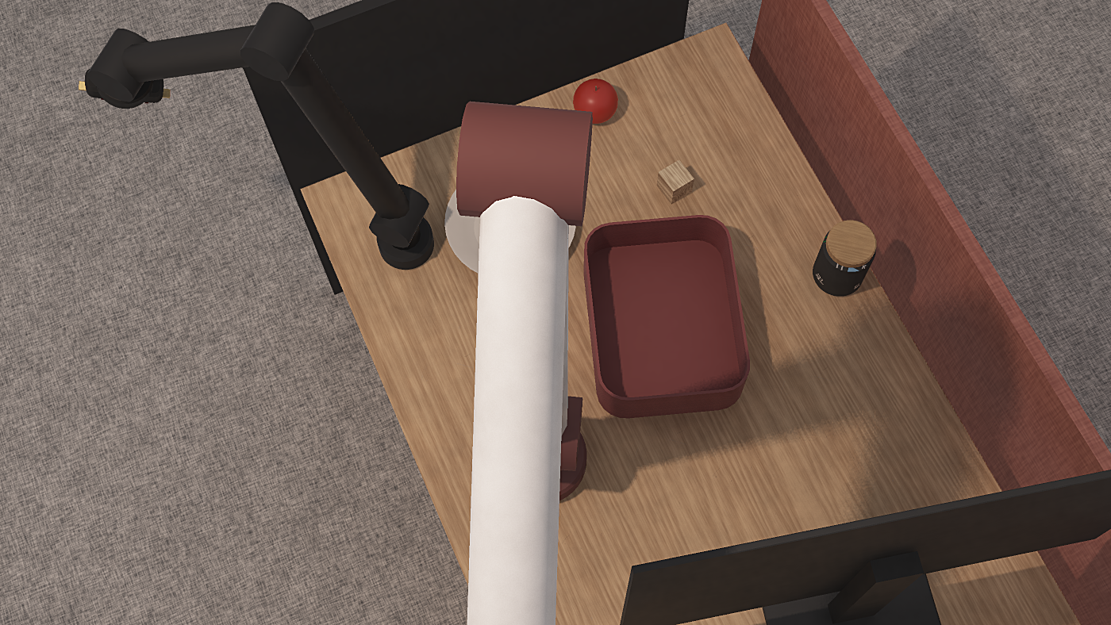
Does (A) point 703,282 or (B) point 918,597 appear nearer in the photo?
(B) point 918,597

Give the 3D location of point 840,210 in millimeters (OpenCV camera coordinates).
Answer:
(453, -162, 2171)

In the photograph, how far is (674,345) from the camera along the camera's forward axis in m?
1.918

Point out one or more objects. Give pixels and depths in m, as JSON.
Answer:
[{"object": "jar", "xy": [844, 258], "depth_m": 1.847}, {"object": "block", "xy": [674, 182], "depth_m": 1.973}]

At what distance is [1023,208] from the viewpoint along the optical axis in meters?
2.742

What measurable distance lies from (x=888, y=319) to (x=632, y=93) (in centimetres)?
51.4

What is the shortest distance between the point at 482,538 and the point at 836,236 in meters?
0.927

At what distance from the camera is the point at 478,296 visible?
1.118 metres

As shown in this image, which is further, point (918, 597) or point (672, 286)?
point (672, 286)

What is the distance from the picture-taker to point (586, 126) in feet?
3.570

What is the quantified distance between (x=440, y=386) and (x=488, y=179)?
84.9cm

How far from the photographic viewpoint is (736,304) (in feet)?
6.170

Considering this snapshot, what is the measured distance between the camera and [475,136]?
1084 millimetres

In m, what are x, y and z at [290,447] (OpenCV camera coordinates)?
(-0.497, 0.254, 2.566)

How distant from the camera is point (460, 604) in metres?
2.452

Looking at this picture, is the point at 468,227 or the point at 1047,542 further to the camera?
the point at 468,227

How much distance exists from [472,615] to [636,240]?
0.945 metres

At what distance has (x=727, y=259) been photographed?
1923mm
